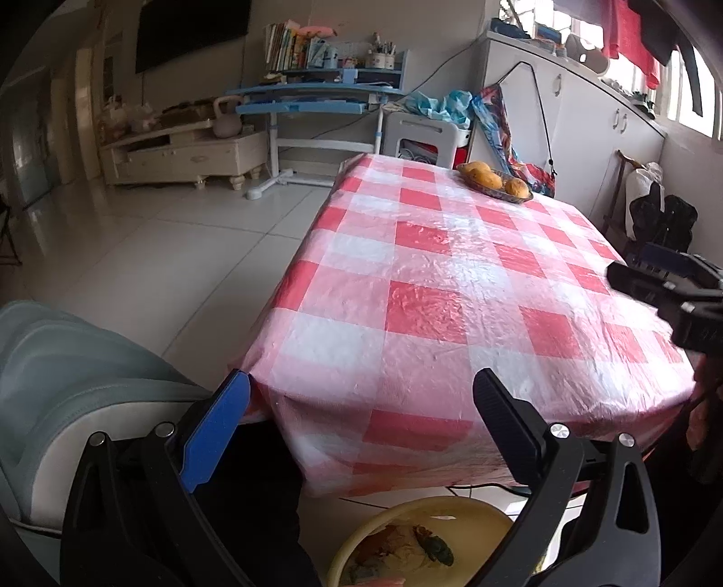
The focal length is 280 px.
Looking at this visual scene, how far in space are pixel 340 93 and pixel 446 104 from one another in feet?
1.587

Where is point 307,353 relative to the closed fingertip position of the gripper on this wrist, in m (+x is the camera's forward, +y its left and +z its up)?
(0.025, 0.030, 0.002)

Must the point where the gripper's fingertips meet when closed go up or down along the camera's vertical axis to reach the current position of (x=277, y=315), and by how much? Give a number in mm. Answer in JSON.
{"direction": "up", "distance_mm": 22}

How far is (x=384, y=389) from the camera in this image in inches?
5.67

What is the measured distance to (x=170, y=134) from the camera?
4.074 feet

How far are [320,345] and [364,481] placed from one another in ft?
0.611

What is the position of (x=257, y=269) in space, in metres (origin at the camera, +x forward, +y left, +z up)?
(0.904, 0.346, 0.087)

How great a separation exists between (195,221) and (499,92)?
1.545 metres

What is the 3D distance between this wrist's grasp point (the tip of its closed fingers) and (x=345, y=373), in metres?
0.021

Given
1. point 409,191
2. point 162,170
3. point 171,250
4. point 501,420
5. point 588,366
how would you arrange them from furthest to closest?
point 162,170, point 171,250, point 409,191, point 588,366, point 501,420

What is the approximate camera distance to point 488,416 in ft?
0.300

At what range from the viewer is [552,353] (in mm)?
173

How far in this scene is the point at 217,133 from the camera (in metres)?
1.205

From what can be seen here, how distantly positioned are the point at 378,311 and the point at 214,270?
0.869 metres

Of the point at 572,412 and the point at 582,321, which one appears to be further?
the point at 582,321

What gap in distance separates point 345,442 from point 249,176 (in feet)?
5.689

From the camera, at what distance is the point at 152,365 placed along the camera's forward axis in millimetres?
381

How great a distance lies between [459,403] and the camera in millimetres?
140

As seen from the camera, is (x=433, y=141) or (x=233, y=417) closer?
(x=233, y=417)

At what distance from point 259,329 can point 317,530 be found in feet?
1.476

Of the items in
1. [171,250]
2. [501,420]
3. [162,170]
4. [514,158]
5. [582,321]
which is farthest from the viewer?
[162,170]

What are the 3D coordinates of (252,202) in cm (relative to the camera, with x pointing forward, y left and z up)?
(129.9, 54.3, 47.3)

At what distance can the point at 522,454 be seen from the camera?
6.4 centimetres

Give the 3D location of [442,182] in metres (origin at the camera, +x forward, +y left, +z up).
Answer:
(0.426, -0.137, 0.188)

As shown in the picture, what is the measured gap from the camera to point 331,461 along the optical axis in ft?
0.668

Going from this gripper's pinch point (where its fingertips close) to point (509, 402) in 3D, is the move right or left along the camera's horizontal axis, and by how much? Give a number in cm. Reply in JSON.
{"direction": "right", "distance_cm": 5.1}
